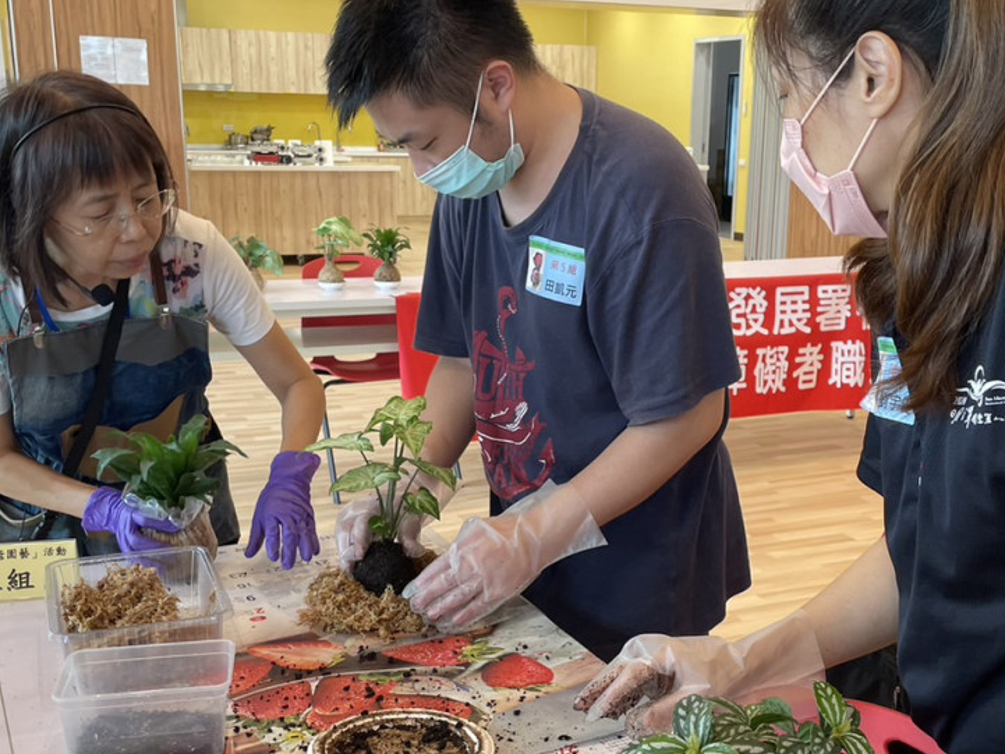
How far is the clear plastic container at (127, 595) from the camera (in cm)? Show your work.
Endpoints: (46, 609), (225, 590)
True span ≈ 21.7 cm
Span in pixels = √((225 − 46)² + (609 − 590)²) = 180 px
Focal length ≈ 1170 px
Depth = focal length × true span ÷ span in pixels = 1170 × 21.7 ÷ 180 = 141.1 cm
